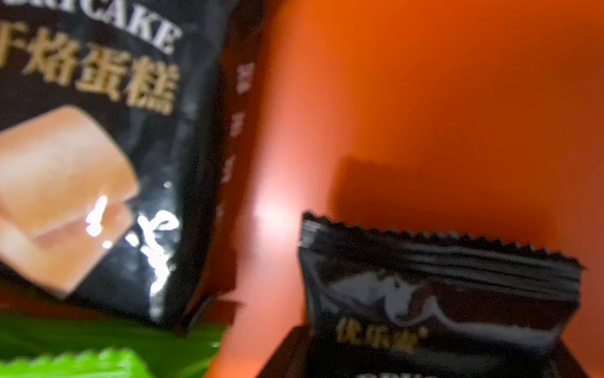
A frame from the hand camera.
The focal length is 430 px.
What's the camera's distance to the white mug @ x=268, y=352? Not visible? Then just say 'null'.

null

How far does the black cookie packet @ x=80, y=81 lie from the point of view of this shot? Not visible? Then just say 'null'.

roughly 7.9 cm

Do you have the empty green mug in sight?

no

